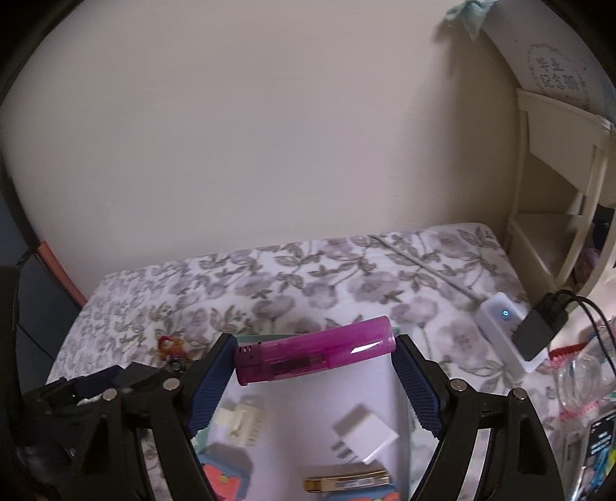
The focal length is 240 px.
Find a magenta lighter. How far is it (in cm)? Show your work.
Location: (314, 353)
Endpoints: (310, 333), (318, 372)
Span in pixels = sqrt((318 - 310)^2 + (372 - 333)^2) = 40 px
True span ≈ 1.9 cm
Distance = focal length * true span / span in pixels = 240 * 1.9 / 40 = 11.4 cm
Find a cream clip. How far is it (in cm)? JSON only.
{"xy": [241, 420], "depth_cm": 21.9}
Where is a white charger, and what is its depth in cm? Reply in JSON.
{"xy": [366, 434], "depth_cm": 18.4}
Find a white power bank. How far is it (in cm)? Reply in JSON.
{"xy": [504, 320], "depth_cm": 21.6}
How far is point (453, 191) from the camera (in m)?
0.380
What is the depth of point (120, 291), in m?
0.575
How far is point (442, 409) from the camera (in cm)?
6.2
